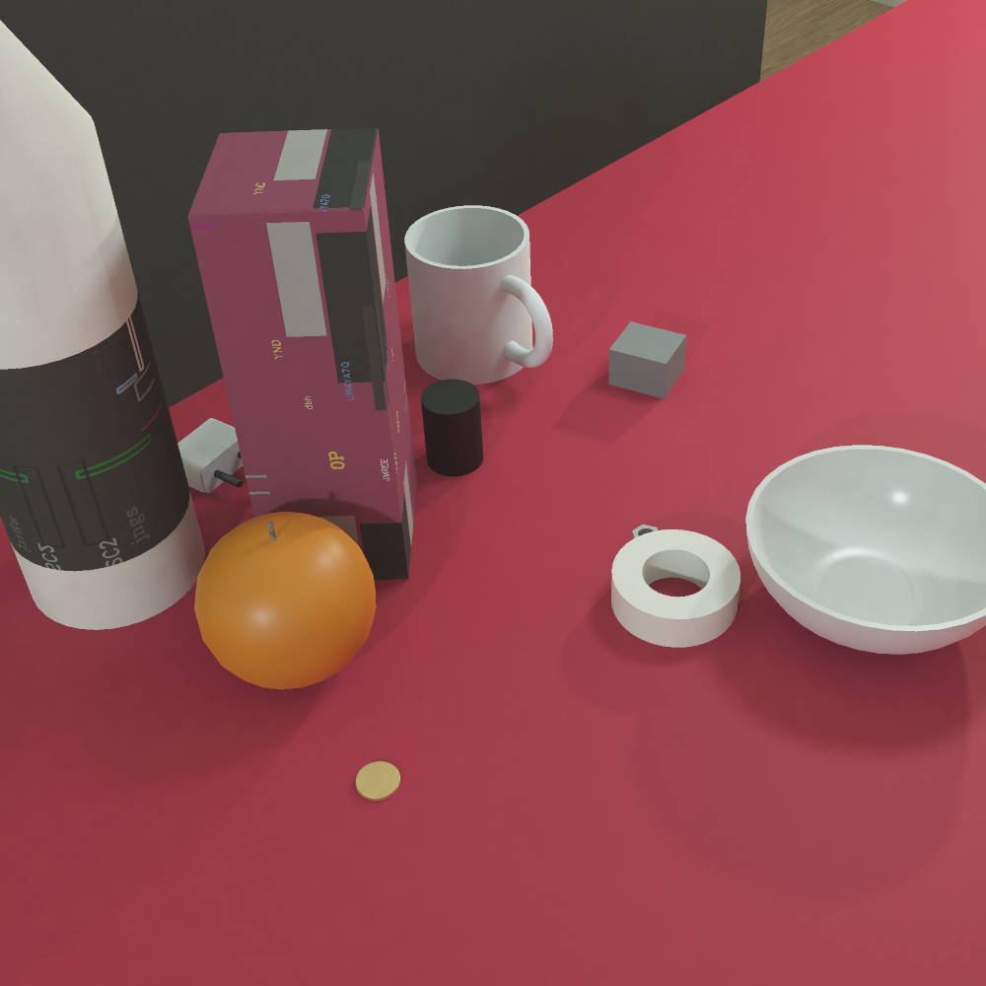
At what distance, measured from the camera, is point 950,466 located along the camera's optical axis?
626 mm

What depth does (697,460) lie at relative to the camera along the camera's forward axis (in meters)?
0.71

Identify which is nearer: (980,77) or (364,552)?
(364,552)

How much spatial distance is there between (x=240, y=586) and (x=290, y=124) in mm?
695

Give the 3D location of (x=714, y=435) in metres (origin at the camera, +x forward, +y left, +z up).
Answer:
(0.722, -0.123, 0.032)

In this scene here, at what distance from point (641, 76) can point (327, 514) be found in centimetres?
101.2

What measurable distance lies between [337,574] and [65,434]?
13.0 centimetres

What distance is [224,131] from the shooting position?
1.09 meters

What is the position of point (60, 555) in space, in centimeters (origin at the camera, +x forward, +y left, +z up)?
(59.7, 19.9, -2.9)

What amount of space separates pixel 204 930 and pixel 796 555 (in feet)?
1.06

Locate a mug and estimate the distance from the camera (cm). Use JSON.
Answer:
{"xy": [474, 301], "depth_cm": 73.0}

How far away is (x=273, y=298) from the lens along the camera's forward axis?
53.9cm

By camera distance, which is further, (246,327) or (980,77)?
(980,77)

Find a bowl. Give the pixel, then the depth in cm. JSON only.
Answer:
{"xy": [874, 547], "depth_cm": 64.2}

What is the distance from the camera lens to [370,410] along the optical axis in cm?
57.6

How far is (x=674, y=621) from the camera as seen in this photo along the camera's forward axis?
593mm

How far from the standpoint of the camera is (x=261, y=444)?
0.59 metres

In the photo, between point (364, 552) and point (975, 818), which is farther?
point (364, 552)

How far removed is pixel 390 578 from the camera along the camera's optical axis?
645mm
